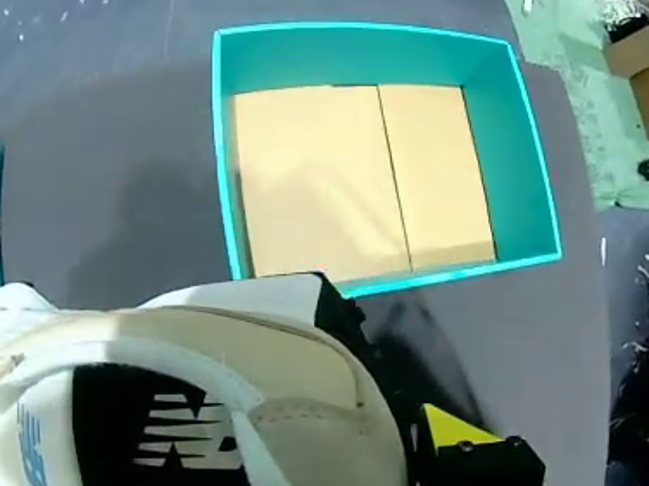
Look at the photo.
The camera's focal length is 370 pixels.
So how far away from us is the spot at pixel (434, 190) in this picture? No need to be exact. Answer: That's 20 in.
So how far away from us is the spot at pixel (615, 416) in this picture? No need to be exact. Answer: That's 55 in.
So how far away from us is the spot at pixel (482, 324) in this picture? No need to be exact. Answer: That's 20 in.
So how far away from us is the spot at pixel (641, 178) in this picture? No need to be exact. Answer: That's 63 in.
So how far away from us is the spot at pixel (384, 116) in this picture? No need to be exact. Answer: That's 20 in.
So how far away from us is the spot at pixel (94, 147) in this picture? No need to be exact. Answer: That's 17 in.
